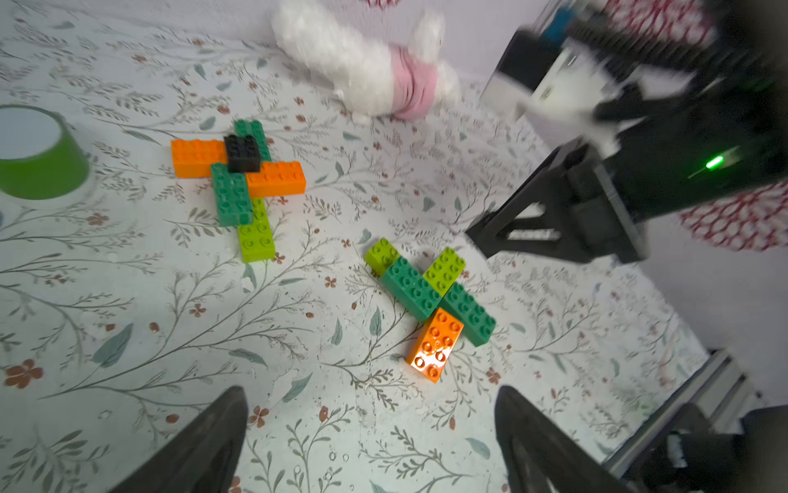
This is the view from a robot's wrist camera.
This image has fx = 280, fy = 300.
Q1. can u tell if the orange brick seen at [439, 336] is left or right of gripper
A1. I'm going with right.

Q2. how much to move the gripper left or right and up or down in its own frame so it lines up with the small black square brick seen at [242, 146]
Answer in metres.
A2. You'd move 0.139 m to the left and 0.042 m up.

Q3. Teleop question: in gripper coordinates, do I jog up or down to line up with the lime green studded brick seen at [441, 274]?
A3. Shift down.

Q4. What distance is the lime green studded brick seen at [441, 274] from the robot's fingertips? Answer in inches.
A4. 9.7 in from the fingertips.

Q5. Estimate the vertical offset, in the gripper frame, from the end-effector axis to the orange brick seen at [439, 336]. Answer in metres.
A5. In the gripper frame, the vertical correction needed to align with the orange brick seen at [439, 336] is 0.121 m down.

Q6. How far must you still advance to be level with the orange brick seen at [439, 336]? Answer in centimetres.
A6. 15.2 cm in the pointing direction.

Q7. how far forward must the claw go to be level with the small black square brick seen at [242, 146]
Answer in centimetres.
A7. Approximately 24.1 cm.

